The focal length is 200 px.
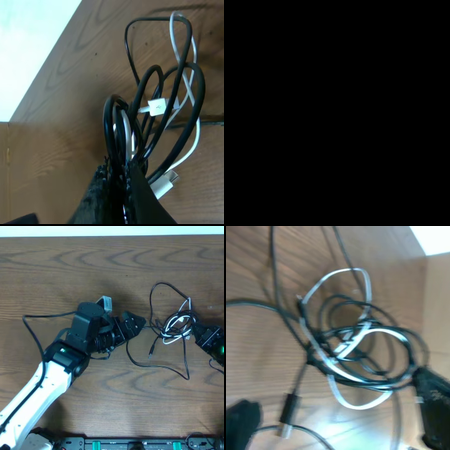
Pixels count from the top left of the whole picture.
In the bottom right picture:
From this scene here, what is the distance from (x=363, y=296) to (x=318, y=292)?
14.8 cm

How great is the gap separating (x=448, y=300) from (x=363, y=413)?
59.4 cm

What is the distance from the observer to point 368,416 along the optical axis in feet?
1.677

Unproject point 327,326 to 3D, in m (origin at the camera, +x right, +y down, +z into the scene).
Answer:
(-0.018, -0.021, 0.364)

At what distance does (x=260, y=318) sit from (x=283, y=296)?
49 mm

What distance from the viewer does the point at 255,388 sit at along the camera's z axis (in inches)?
10.18

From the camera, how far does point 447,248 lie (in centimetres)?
79.5

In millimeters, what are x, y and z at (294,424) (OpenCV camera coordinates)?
(-68, 134, 313)

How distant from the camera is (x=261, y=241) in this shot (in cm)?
25.3

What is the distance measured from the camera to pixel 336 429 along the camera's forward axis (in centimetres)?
40.6

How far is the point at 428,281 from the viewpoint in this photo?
850 millimetres

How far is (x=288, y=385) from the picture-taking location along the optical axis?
0.300 m

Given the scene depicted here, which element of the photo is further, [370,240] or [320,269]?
[370,240]

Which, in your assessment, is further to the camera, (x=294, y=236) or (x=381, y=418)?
(x=381, y=418)

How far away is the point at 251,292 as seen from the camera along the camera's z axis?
246 mm

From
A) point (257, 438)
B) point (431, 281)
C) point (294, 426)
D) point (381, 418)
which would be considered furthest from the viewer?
point (431, 281)

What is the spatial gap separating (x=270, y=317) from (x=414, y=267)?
650mm
